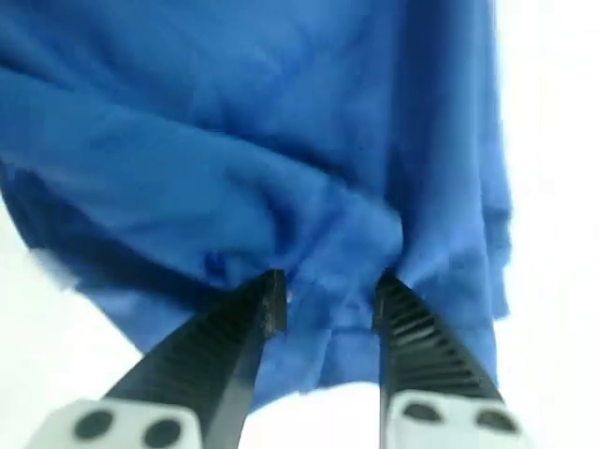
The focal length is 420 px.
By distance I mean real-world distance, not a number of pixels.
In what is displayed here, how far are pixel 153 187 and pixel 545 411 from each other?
0.631 ft

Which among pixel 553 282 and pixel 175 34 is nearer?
pixel 175 34

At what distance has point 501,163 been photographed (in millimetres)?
139

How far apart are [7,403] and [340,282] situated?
178 mm

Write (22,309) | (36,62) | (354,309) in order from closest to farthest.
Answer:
(36,62)
(354,309)
(22,309)

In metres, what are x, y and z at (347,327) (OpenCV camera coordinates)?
(0.014, 0.036, 0.149)

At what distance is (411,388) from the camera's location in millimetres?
83

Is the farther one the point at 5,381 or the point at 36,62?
the point at 5,381

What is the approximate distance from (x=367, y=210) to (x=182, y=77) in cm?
6.9

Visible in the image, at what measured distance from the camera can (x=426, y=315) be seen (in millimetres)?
109

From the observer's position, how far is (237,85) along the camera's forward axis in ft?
0.409

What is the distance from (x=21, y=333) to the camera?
0.594 feet

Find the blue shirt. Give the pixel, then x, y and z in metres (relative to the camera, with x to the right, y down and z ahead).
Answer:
(235, 159), at (-0.023, -0.020, 0.130)

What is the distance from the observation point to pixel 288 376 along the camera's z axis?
154mm

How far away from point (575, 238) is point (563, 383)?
7.3 centimetres

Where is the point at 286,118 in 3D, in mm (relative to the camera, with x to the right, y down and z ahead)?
(-7, -33, 130)

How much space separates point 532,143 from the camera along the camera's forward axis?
5.37 inches

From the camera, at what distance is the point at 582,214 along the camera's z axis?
14.7cm
